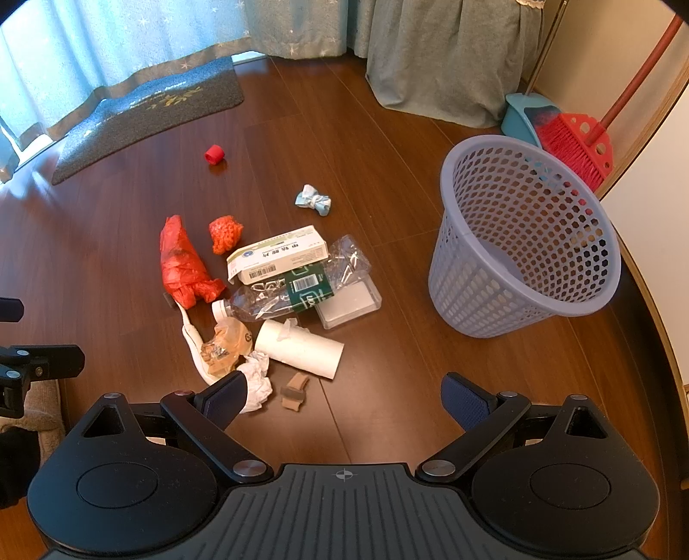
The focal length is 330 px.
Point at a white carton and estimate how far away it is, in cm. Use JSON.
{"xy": [280, 254], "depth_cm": 43.2}
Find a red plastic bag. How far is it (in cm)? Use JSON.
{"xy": [183, 262], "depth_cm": 41.3}
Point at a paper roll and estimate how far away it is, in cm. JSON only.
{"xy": [299, 349], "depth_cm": 40.7}
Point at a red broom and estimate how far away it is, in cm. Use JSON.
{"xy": [577, 142], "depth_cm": 47.3}
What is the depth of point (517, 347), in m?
0.43
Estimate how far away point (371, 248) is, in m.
0.50
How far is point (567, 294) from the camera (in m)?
0.32
